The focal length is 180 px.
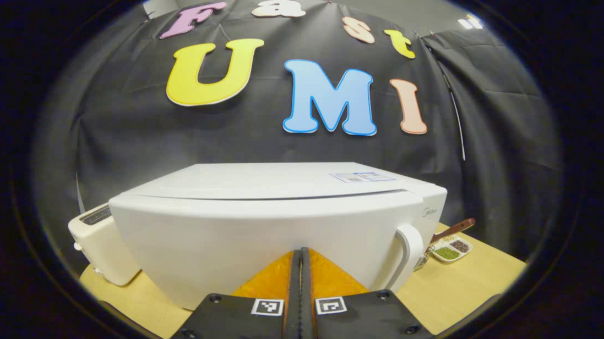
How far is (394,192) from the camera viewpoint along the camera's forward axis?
0.602ft

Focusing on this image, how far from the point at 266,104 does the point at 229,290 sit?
54.4 centimetres

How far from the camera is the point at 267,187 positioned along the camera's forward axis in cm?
19.7

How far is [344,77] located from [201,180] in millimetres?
625

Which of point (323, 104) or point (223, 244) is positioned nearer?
point (223, 244)

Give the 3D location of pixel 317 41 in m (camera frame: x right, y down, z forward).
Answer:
(0.071, -0.595, 0.537)

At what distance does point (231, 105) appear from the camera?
486mm

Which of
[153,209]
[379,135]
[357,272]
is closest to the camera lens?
[153,209]

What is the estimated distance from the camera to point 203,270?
0.13 metres

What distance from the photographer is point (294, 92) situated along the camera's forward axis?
53.2 cm

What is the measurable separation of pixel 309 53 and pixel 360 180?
1.966ft

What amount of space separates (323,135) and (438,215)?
451 millimetres

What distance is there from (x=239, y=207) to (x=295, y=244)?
0.197 ft

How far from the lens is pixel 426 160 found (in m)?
0.67

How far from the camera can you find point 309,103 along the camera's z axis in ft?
1.80

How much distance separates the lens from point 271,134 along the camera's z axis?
535 millimetres

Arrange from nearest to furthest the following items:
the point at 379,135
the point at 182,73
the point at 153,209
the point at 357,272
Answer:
the point at 153,209, the point at 357,272, the point at 182,73, the point at 379,135

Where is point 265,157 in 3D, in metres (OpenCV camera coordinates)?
(-0.115, -0.041, 0.540)

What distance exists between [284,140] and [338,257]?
1.488 ft

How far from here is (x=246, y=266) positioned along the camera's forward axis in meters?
0.14

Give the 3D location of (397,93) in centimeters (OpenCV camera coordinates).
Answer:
(43.4, -39.0, 63.9)

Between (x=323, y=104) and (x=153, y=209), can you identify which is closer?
(x=153, y=209)

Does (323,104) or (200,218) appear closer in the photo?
(200,218)
